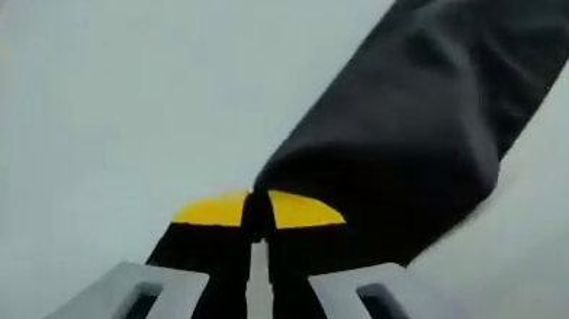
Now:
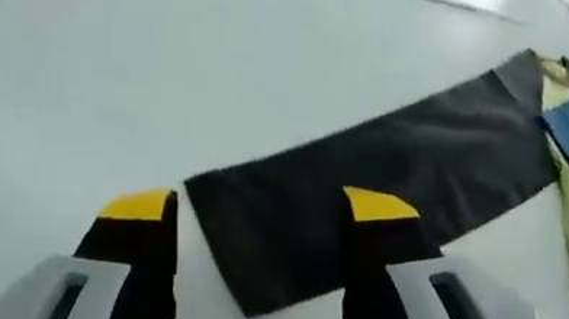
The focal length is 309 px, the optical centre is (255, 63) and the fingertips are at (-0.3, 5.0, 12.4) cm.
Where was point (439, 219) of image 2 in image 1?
[504, 108]
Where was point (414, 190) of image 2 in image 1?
[465, 82]
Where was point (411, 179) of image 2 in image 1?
[456, 68]
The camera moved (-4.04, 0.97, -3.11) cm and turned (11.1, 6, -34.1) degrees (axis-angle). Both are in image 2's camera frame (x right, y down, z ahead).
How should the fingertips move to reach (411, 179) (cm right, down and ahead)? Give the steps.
Match in image 1: (456, 68)
Lens distortion: large, but it mostly cancels out here
Corrected for the turn = (456, 68) rotated by (-11.1, -6, 34.1) degrees = (370, 227)
Parallax in y = 227 - 179 = 48 px
Pixels from centre = 227 - 63 = 164 px
Depth = (focal length * move down - pixels from centre * move ahead) / parallax = (309 * 0.97 - 164 * (-3.11)) / 48 = (299.73 - (-510.04)) / 48 = 809.77 / 48 = 16.9 cm
Right of the camera ≈ 9.9 cm
Down from the camera ≈ 7.3 cm
From the fingertips = (right, down, depth) - fingertips = (9.9, 7.3, 16.9) - (-0.3, 5.0, 12.4) = (10.2, 2.3, 4.5) cm
Between the fingers? no
